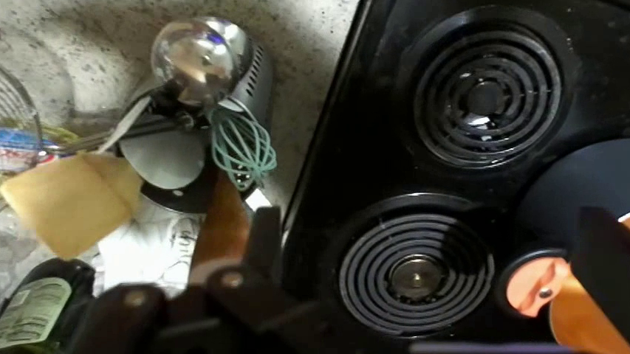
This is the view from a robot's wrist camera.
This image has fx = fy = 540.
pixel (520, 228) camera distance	588 millimeters
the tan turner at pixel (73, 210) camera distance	350 millimeters
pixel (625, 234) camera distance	136 millimeters
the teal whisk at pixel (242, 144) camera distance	395 millimeters
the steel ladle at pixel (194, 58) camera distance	349 millimeters
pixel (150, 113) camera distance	437 millimeters
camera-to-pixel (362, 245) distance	629 millimeters
